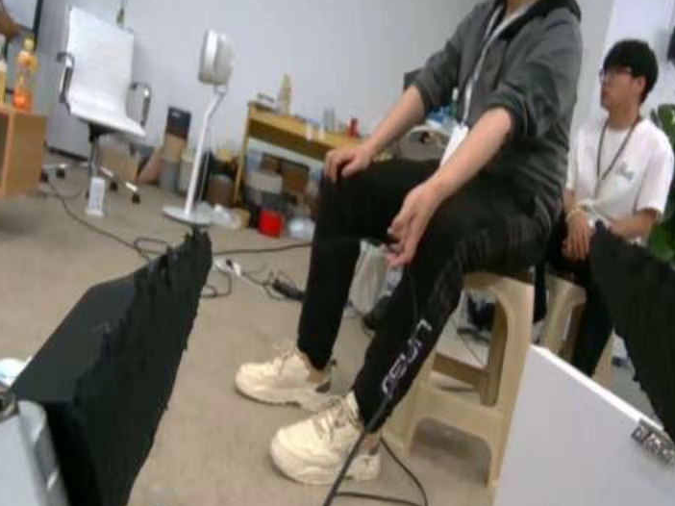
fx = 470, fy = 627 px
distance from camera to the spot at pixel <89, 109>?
316.0 cm.

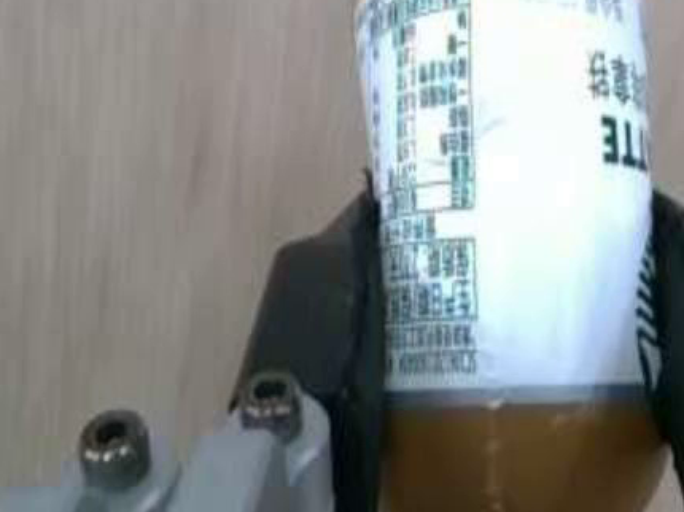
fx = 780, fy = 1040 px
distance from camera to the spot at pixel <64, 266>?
26.0 cm.

